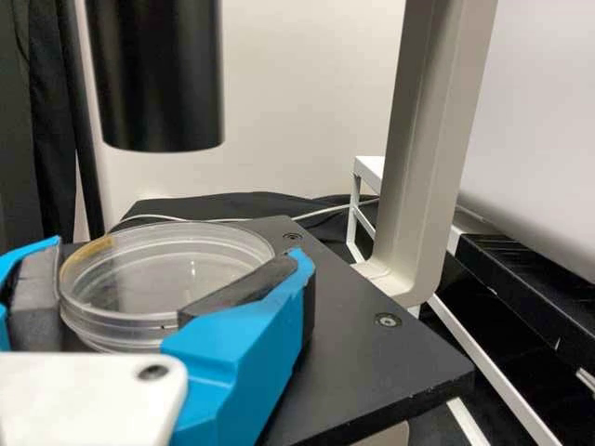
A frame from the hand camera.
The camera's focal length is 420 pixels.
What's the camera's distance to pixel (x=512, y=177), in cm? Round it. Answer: approximately 28 cm
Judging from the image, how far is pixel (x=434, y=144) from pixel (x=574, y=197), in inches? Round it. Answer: approximately 4 in
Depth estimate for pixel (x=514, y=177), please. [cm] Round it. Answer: approximately 27 cm
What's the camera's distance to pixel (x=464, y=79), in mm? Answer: approximately 181 mm
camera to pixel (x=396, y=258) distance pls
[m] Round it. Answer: approximately 0.22 m
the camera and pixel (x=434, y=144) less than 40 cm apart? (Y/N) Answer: Y
